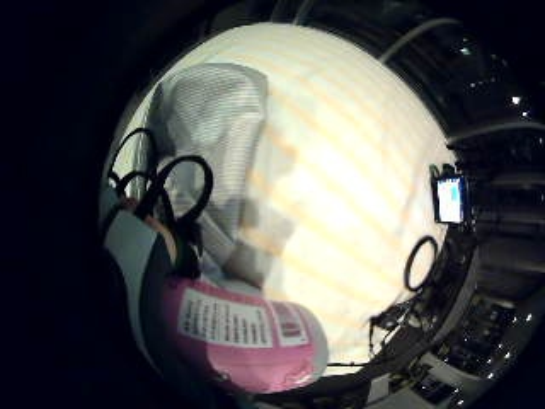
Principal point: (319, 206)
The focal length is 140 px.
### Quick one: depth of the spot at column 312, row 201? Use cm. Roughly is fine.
About 20 cm.

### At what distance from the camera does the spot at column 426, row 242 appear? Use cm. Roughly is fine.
I'd say 28 cm.

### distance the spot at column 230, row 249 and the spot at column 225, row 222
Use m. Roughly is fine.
Around 0.04 m, point to point.

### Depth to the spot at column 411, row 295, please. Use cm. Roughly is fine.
I'd estimate 27 cm.

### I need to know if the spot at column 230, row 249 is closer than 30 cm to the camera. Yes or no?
Yes

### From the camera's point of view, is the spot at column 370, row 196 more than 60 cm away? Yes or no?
No

